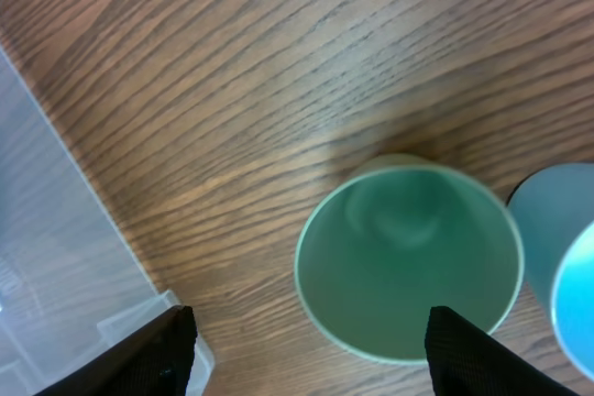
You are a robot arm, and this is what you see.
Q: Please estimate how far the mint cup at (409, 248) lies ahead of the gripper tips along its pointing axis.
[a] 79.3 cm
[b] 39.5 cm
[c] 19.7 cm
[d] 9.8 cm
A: d
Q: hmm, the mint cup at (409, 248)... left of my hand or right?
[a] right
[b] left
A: a
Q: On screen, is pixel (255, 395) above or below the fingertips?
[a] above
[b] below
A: b
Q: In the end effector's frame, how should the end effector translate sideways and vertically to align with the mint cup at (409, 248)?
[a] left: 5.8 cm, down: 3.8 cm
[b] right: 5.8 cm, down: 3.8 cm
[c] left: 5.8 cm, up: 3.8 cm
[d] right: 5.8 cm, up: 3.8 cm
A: b
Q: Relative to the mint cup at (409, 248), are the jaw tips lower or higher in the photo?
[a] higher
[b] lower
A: b
